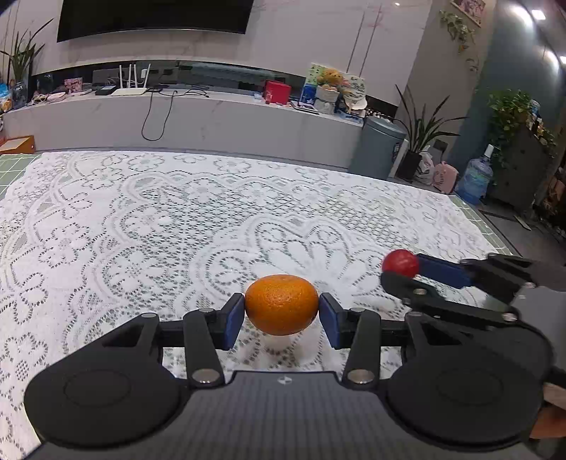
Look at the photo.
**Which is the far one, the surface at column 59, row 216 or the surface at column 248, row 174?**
the surface at column 248, row 174

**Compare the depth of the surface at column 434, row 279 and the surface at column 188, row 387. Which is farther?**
the surface at column 434, row 279

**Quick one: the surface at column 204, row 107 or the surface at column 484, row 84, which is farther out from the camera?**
the surface at column 484, row 84

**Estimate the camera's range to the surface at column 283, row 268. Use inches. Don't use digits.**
ten inches

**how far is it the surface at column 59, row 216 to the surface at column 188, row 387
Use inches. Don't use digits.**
twelve inches

